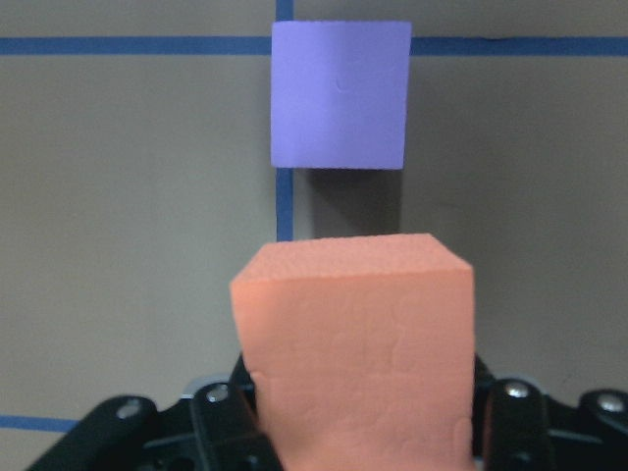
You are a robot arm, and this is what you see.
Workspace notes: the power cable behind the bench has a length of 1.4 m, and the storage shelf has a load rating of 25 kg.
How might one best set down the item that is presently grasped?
It should be lowered until it rests flat on a clear area of the surface before the fingers are opened slowly.

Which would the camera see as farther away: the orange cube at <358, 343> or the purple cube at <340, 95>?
purple cube

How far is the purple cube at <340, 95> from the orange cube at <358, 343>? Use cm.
12.6

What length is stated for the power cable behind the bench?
1.4 m

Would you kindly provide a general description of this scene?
The photograph looks down on a pale surface marked with straight blue lines. A black gripper holds a peach-orange block in the foreground, while a purple block rests on the surface beyond it, near where two of the lines meet.

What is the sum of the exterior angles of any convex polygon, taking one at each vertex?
The exterior angles of any convex polygon sum to 360 degrees.

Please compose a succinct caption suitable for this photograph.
A robotic gripper at work above a lined surface with colored blocks.

